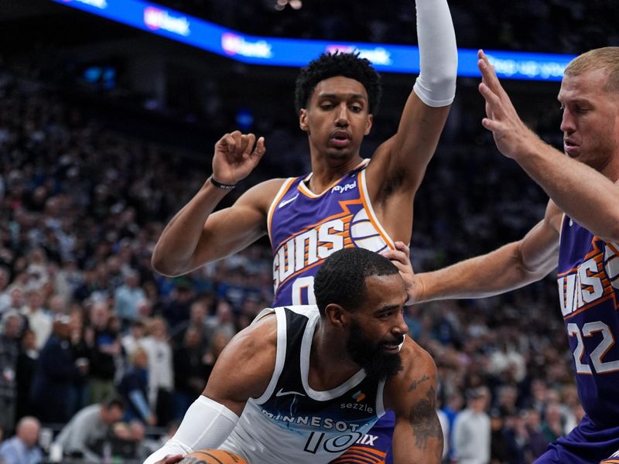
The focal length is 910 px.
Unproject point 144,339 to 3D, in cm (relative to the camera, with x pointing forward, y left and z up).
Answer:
(1067, 193, -126)

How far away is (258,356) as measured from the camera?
3533 mm

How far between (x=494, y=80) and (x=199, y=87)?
23442 mm

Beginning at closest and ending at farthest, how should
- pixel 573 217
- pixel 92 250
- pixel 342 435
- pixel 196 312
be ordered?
pixel 573 217
pixel 342 435
pixel 196 312
pixel 92 250

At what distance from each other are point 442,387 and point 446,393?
0.40ft

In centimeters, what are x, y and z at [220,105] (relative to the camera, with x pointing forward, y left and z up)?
(2630, 257, 364)

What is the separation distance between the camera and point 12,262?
38.8 ft

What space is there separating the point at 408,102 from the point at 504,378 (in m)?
11.9

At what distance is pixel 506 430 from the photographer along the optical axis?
12820 millimetres

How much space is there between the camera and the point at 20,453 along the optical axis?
28.6 ft

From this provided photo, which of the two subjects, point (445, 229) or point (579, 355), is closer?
point (579, 355)

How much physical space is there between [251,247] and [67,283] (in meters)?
7.25

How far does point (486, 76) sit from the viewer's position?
3.40 m

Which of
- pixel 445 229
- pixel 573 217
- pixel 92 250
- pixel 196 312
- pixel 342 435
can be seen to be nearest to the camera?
pixel 573 217

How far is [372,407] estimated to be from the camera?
369 cm

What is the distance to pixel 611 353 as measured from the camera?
3385mm

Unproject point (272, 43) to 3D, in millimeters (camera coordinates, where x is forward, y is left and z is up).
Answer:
(23906, 960, 4924)

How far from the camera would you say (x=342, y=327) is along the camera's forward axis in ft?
11.5

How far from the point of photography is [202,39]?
2250 centimetres

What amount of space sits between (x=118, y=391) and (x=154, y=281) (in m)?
3.28

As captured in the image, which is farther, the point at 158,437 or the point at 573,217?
the point at 158,437

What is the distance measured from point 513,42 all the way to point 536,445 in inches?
494
